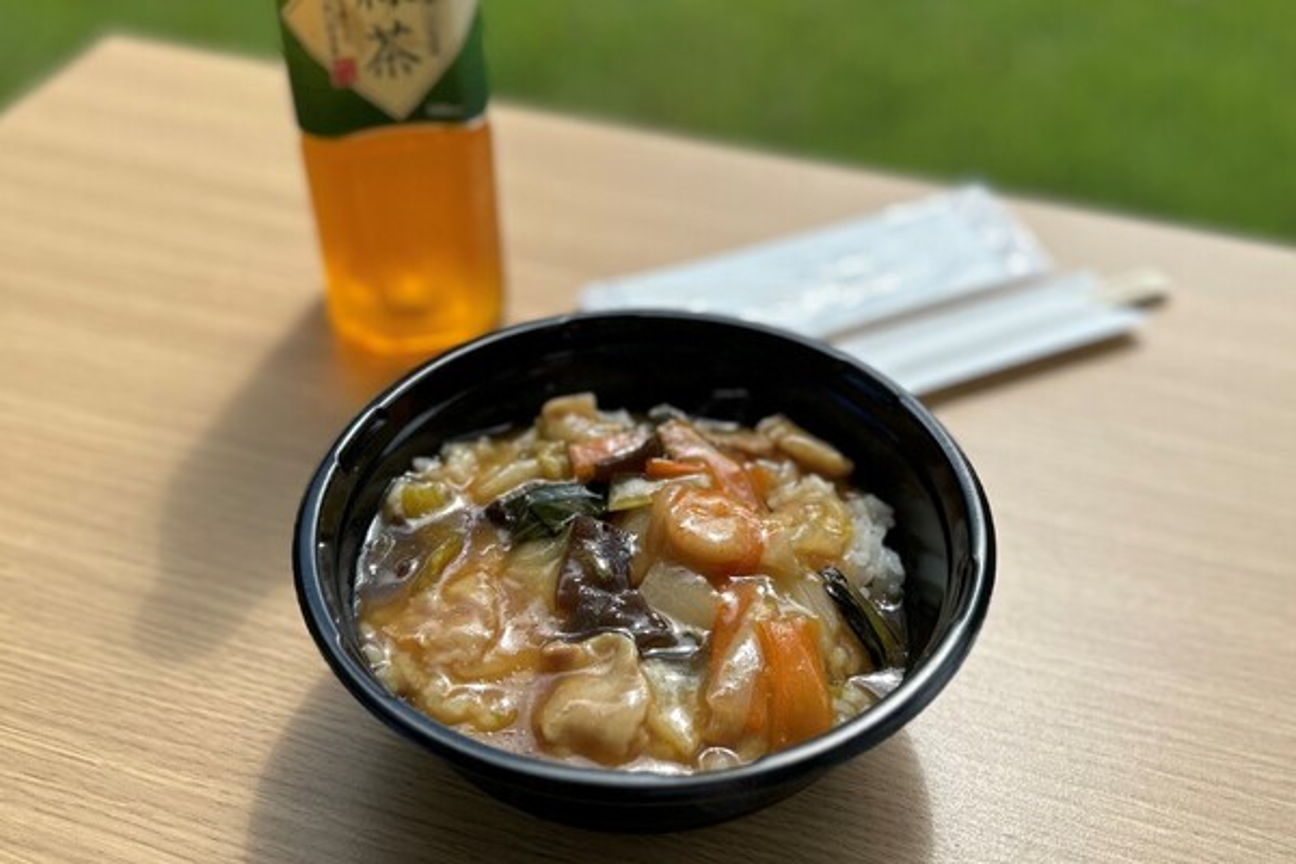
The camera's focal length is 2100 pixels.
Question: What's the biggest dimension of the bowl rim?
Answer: 15.3 cm

